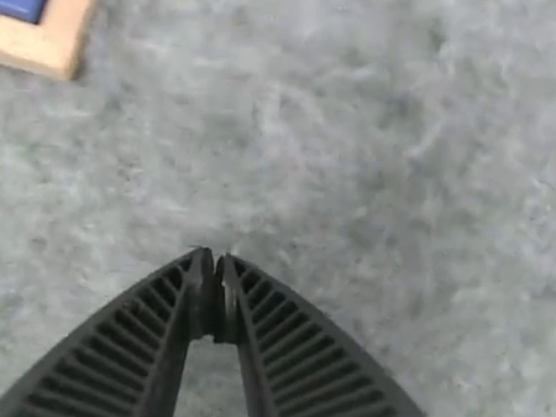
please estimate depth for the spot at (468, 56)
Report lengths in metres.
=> It's 0.179 m away.
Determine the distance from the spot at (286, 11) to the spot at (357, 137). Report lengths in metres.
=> approx 0.044 m
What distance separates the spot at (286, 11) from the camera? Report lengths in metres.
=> About 0.167 m from the camera.
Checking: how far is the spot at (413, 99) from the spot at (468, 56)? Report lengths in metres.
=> 0.026 m or so.
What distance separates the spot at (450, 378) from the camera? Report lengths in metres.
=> Roughly 0.161 m from the viewpoint.
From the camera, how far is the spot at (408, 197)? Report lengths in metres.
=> Maybe 0.167 m.
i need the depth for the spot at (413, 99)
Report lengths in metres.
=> I'd say 0.172 m.
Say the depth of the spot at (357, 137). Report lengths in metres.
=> I'd say 0.165 m.
